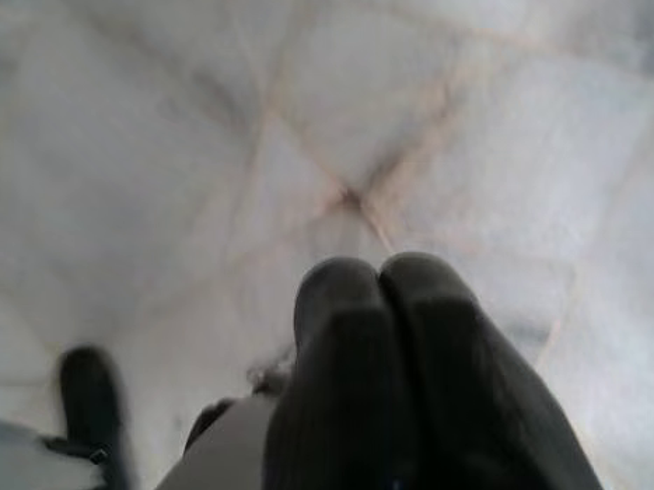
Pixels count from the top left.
(1) How far is the point at (516, 101) from me, looking through this camera?
A: 17.1cm
B: 33.0cm
C: 63.7cm
Solution: C: 63.7cm
(2) Looking at this photo, what's the depth of the point at (436, 157)?
A: 15.2cm
B: 31.1cm
C: 63.7cm
Solution: C: 63.7cm
(3) What's the length of the vector from the point at (213, 359) to the point at (643, 62)?
A: 14.7cm
B: 58.0cm
C: 7.4cm
D: 29.2cm
Solution: B: 58.0cm
(4) How far is the point at (516, 101) from the point at (129, 338)?
A: 51.1cm
B: 30.4cm
Solution: A: 51.1cm
